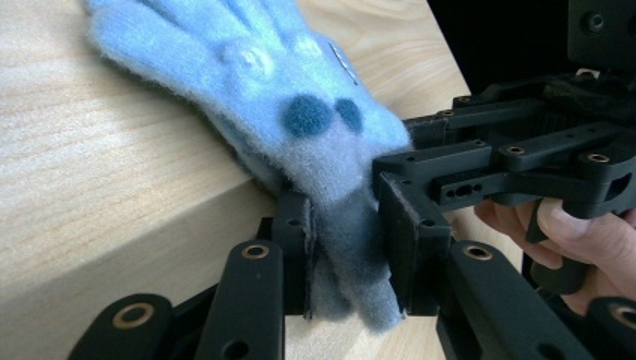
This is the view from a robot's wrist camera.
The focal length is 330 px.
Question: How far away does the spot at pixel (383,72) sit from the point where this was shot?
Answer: 207 millimeters.

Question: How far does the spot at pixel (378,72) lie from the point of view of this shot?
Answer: 201 millimeters.

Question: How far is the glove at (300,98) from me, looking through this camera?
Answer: 92 millimeters.

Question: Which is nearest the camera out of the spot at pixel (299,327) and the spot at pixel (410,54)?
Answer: The spot at pixel (299,327).

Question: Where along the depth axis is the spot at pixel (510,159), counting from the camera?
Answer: 106 millimeters.

